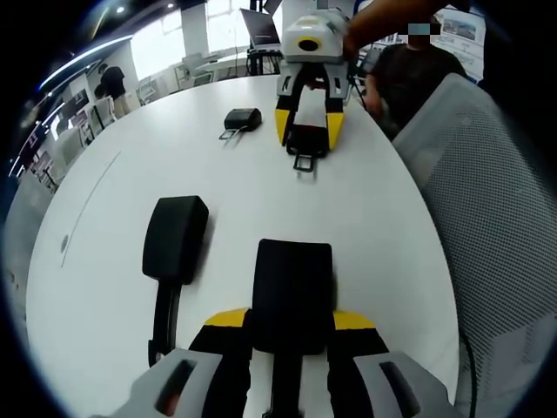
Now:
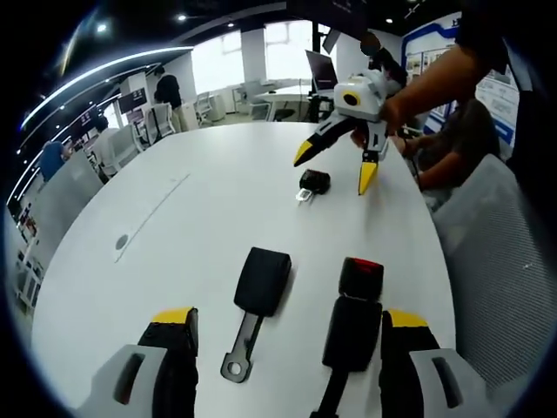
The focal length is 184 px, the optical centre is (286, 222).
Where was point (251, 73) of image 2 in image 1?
[193, 48]
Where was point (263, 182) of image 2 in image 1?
[187, 135]
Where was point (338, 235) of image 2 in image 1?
[270, 168]
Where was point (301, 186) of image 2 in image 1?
[226, 127]
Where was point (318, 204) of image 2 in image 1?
[248, 141]
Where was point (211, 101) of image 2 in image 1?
[154, 84]
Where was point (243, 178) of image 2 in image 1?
[167, 138]
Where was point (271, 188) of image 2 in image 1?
[194, 138]
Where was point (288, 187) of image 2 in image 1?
[213, 133]
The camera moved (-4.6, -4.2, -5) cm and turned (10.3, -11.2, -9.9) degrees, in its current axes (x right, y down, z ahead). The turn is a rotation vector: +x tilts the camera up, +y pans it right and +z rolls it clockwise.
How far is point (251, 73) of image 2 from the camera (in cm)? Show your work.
Same point in image 1: (193, 48)
Lens distortion: too large to triangulate
Depth ≈ 334.9 cm
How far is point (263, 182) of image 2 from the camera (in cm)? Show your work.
Same point in image 1: (187, 135)
Lens distortion: too large to triangulate
Depth ≈ 36.2 cm
